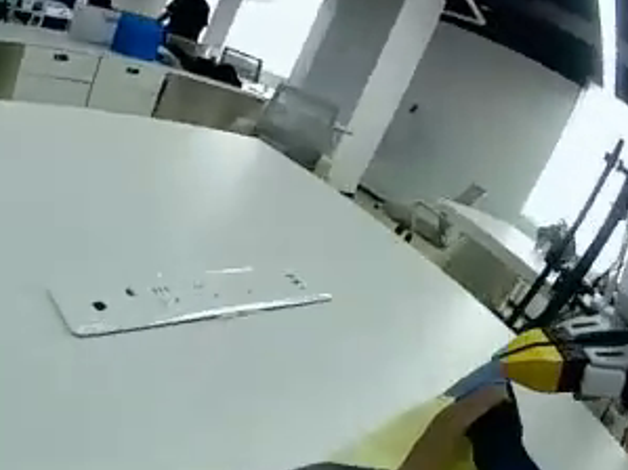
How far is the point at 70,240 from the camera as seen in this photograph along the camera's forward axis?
1.101 ft

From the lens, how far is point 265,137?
280.3cm

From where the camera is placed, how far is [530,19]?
3940mm

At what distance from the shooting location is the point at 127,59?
77.94 inches

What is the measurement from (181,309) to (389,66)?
437.5 cm

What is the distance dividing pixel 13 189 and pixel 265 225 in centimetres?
31.8

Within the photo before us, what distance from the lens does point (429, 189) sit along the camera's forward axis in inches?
199.83

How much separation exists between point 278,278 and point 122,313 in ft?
0.647

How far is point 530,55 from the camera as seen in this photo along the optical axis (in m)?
4.453

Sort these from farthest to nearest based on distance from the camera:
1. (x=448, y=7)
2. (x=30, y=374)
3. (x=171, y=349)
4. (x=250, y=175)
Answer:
1. (x=448, y=7)
2. (x=250, y=175)
3. (x=171, y=349)
4. (x=30, y=374)

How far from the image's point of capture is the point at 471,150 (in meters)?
4.827

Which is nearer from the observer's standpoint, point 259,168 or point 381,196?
point 259,168

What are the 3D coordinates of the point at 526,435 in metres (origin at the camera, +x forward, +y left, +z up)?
(0.438, -0.261, -0.212)

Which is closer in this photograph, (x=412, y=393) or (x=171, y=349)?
(x=171, y=349)

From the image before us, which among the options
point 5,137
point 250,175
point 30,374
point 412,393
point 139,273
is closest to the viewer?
point 30,374

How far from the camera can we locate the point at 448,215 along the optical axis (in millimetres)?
2304

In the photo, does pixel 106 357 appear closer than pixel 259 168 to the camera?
Yes

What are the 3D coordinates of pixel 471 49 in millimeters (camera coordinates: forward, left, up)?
(4812, -1988, 2273)

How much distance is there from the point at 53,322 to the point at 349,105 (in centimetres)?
424.0

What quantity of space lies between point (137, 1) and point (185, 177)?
7268mm

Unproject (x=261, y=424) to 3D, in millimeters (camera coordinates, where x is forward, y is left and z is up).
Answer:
(260, 30, -119)

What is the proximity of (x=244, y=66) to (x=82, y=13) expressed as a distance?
207.4 cm

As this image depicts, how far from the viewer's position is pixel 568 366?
0.249 m
